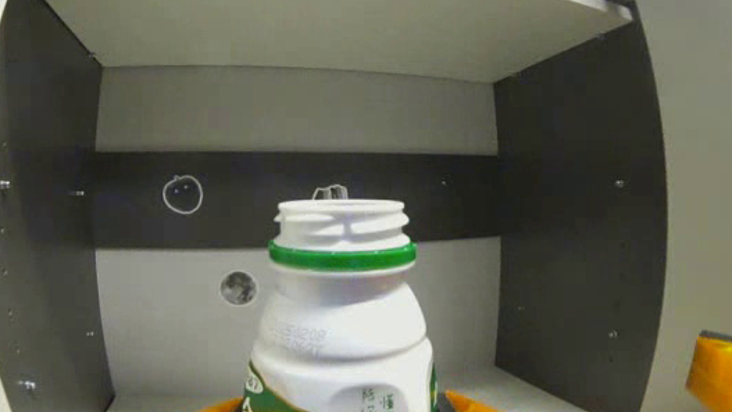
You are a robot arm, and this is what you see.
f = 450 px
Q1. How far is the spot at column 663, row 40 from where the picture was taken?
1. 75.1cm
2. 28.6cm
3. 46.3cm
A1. 2

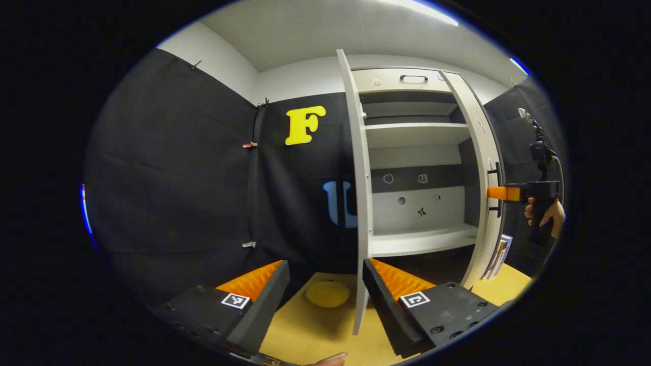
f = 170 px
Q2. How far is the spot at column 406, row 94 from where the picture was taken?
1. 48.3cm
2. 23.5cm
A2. 1

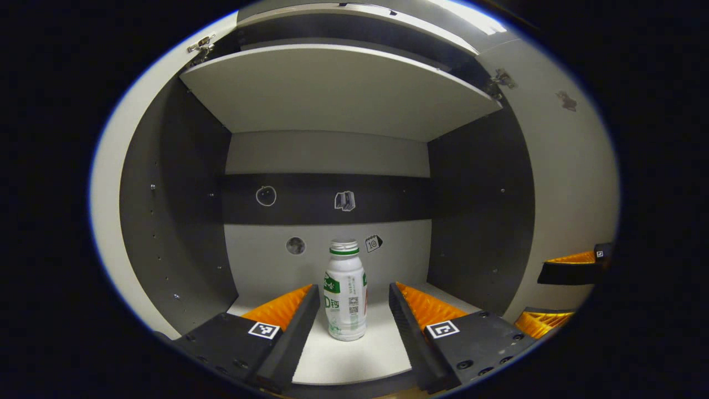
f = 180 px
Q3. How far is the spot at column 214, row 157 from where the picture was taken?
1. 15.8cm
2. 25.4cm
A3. 2

